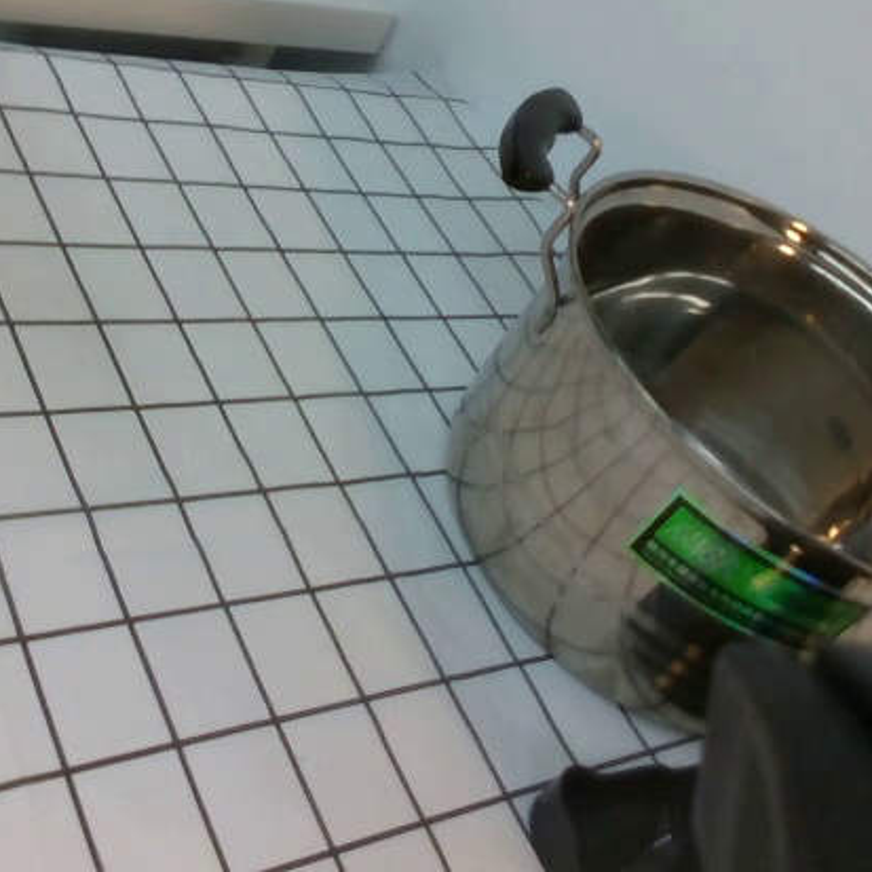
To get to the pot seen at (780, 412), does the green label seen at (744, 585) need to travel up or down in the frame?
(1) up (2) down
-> 1
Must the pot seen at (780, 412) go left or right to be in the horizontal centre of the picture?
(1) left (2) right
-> 1
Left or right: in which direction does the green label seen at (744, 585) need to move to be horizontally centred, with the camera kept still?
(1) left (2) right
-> 1
